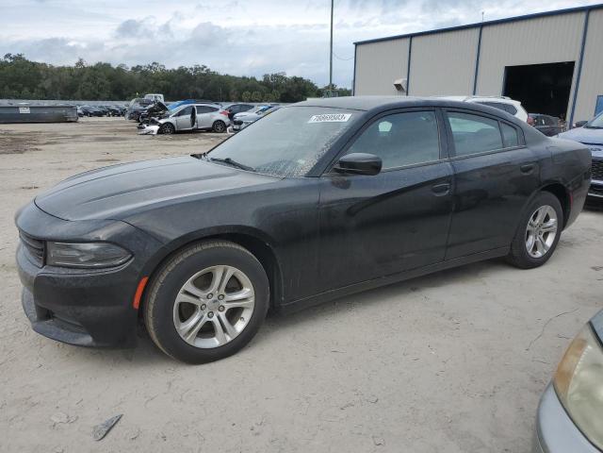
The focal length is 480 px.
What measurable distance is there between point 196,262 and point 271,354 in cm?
78

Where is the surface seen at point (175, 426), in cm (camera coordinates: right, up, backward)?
(-61, -97, -232)

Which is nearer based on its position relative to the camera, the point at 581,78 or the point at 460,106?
the point at 460,106

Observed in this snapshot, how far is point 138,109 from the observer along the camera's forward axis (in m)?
39.2

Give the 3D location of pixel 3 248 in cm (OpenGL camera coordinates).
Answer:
(-308, -23, -491)

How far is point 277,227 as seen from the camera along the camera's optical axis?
2.88 meters

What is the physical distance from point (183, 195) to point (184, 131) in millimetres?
22552

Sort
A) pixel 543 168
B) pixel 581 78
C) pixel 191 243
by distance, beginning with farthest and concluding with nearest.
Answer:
pixel 581 78, pixel 543 168, pixel 191 243

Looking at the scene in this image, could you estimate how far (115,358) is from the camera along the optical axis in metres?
2.89

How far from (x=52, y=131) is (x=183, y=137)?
10.00 meters

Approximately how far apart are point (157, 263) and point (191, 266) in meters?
0.18

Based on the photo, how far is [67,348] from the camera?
3.00 m

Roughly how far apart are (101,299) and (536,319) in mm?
2925

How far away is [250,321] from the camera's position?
2.90 m

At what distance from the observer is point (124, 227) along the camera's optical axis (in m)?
2.50

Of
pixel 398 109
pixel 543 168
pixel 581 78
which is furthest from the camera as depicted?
pixel 581 78

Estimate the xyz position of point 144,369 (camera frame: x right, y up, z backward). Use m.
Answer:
(-0.91, -0.83, -2.78)

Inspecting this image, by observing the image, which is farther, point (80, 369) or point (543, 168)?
point (543, 168)

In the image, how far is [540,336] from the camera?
320 centimetres

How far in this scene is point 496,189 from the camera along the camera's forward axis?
386cm

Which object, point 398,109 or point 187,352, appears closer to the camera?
point 187,352

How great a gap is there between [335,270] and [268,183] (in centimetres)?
73

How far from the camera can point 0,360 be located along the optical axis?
9.37 ft
